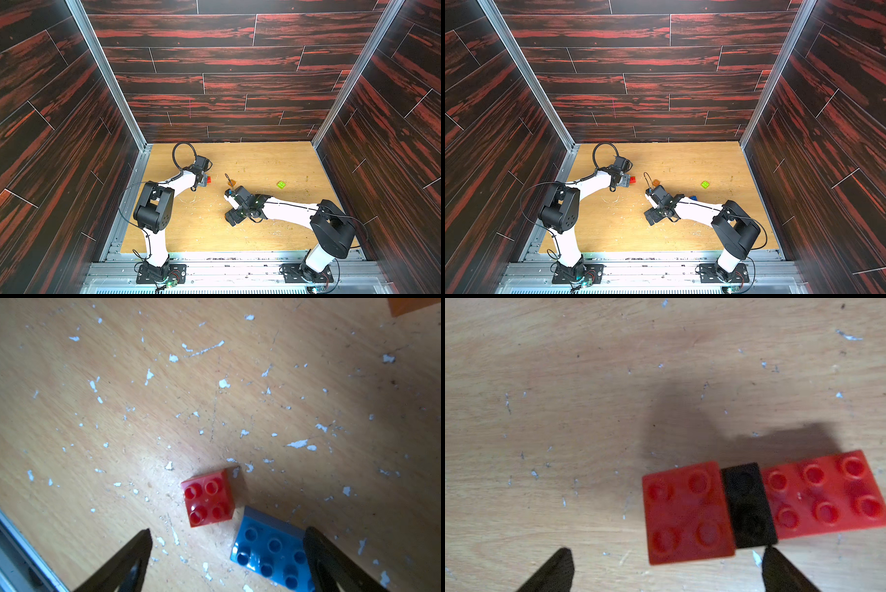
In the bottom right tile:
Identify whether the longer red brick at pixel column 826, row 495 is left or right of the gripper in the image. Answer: Right.
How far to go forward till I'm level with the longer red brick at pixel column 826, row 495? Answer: About 0.8 in.
